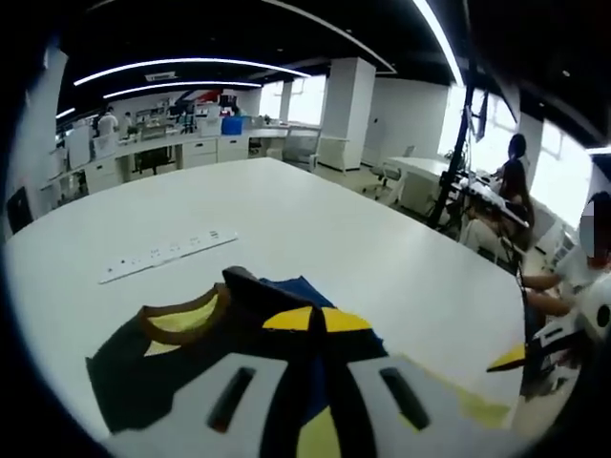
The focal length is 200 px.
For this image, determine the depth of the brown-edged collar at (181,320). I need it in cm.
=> about 18.7 cm
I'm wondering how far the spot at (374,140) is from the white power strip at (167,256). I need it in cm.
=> about 498.5 cm
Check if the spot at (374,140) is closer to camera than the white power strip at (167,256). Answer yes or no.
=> no
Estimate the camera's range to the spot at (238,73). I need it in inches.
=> about 189.1 in
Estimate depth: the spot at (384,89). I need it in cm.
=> about 382.9 cm
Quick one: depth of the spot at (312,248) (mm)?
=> about 369 mm
